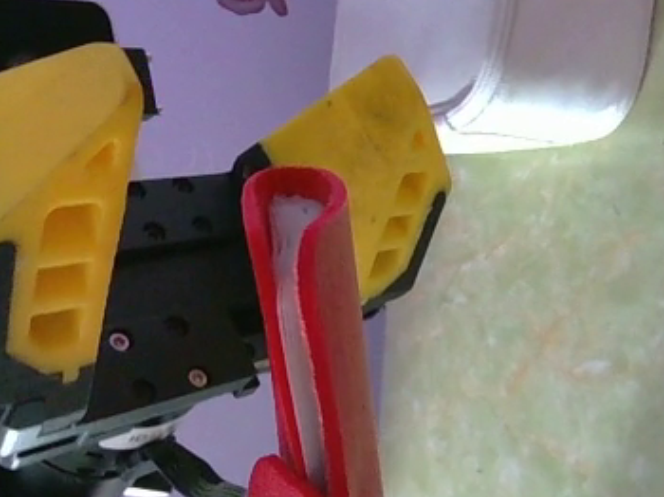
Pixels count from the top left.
Question: Find the distance between the spot at [177, 150] and the camera. (in inches)
Answer: 28.4 inches

Question: What's the z-distance of the spot at [112, 298] from the camera? (in inches)
Answer: 7.3 inches

Question: What's the distance to the spot at [551, 496] from the camera position? (in inches)
Answer: 17.3 inches

Question: Depth check: which is nearer the camera, the spot at [126, 315] or the spot at [663, 57]?
Answer: The spot at [126, 315]

Question: Is the spot at [359, 0] further back in the scene than the spot at [663, 18]? (yes/no)
Answer: Yes

